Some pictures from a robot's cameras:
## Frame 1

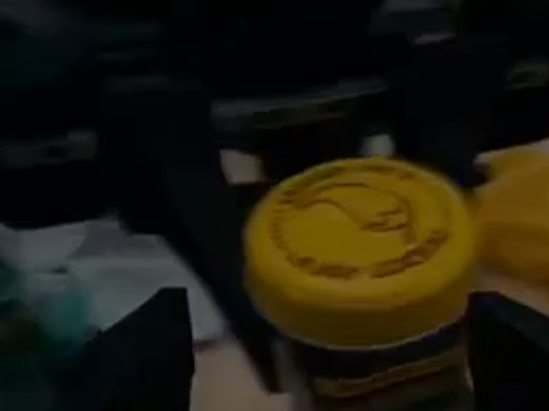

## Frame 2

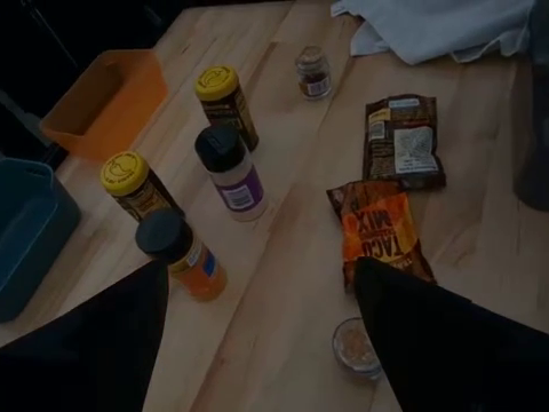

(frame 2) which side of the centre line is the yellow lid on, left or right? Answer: left
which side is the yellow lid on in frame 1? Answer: right
